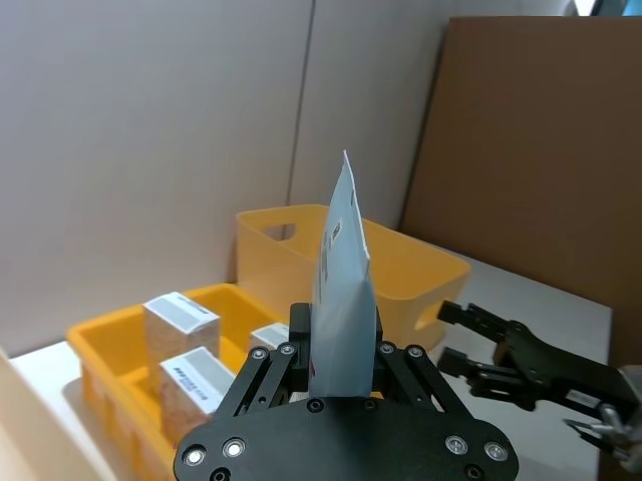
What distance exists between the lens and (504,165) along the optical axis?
856mm

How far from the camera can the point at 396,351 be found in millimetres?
158

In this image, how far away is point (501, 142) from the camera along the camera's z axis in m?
0.853

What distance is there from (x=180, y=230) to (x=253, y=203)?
0.422 feet

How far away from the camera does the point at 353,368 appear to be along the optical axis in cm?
13.6

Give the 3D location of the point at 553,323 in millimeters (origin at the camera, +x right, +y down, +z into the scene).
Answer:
(411, 142, 690)

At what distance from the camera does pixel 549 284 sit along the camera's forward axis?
0.834 meters

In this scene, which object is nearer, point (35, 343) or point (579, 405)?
point (579, 405)

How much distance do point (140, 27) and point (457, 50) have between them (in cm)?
72.9

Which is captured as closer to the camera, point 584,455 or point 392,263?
point 584,455

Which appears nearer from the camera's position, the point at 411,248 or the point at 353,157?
the point at 411,248

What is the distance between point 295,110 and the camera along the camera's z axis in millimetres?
606

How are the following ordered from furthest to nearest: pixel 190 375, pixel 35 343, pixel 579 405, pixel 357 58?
pixel 357 58, pixel 35 343, pixel 579 405, pixel 190 375

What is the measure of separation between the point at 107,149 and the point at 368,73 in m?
0.494

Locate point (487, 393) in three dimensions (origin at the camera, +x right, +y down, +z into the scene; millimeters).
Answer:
(120, 109, 282)

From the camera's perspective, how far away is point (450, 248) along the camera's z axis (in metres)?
0.966

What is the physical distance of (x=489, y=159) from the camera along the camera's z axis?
87.4 cm

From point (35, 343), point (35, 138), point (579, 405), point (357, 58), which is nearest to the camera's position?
point (579, 405)

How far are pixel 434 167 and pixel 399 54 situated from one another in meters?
0.287

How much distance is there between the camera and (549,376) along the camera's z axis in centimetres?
28.9

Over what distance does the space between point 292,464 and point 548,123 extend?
87.4 cm

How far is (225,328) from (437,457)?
38.8 cm

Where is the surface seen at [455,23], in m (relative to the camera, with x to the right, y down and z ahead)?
(0.304, -0.490, 0.876)
